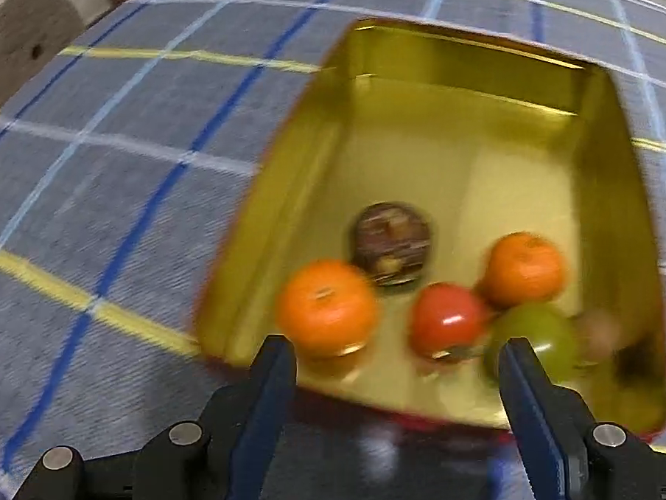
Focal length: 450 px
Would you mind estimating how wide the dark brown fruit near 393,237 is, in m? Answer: 0.04 m
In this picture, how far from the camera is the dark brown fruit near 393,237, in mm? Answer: 201 mm
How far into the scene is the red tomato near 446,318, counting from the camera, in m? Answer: 0.18 m
